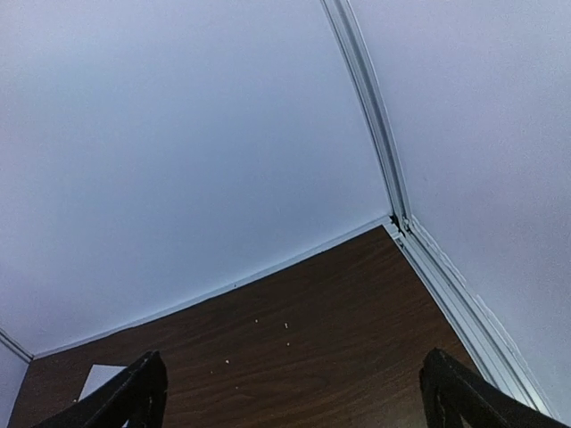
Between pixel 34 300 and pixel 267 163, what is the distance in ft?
2.292

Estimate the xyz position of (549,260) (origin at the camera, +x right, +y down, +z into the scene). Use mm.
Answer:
(218, 41, 188)

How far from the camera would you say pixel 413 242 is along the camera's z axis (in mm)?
500

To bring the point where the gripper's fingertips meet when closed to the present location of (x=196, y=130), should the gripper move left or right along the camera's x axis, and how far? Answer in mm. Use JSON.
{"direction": "left", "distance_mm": 148}

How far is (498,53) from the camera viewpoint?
0.162 m

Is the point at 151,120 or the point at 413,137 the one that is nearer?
the point at 413,137

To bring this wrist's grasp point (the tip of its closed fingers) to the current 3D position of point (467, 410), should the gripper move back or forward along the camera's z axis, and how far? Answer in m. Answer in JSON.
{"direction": "back", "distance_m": 0.031}

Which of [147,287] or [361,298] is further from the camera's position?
[147,287]

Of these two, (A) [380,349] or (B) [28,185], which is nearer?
(A) [380,349]

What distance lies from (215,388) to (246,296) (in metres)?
0.186

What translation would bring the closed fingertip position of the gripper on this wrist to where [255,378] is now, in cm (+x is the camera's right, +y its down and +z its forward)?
(-5.2, 18.8, 30.2)

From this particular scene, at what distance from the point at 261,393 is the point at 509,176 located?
1.306 feet

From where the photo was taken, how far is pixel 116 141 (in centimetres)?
43.5

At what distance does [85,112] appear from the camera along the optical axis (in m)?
0.402

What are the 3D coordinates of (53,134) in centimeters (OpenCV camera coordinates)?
(-41.2, -13.6, 40.6)

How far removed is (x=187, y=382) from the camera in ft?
1.400

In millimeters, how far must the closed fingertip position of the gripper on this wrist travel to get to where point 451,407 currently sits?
55

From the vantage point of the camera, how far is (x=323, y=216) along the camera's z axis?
560mm

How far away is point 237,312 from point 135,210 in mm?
261

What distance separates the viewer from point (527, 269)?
0.735 feet

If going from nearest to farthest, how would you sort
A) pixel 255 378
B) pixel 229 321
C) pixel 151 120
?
pixel 255 378, pixel 151 120, pixel 229 321

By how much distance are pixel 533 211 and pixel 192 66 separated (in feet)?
1.507

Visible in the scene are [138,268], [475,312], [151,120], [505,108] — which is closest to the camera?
[505,108]

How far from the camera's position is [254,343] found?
449 millimetres

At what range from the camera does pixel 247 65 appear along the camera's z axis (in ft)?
1.360

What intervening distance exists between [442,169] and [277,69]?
27.7 centimetres

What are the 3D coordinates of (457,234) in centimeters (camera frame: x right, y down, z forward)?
(23.1, 3.0, 37.5)
